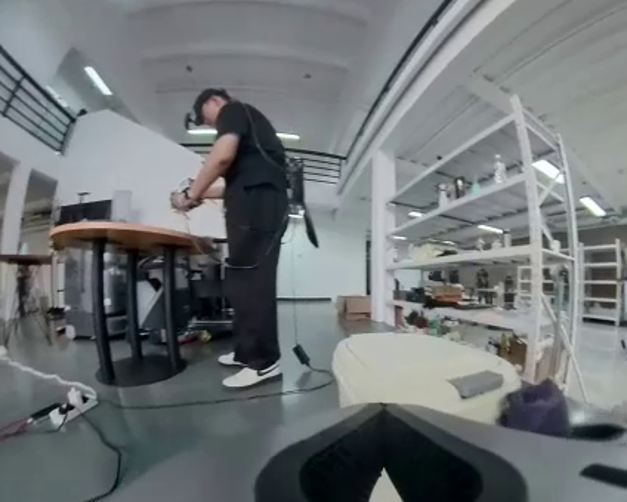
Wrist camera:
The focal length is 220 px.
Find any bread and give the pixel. not in view
Where in the image can you see any bin? (x=400, y=363)
Distance from camera to the spot at pixel (x=191, y=314): does it exceed 0.7 m? yes
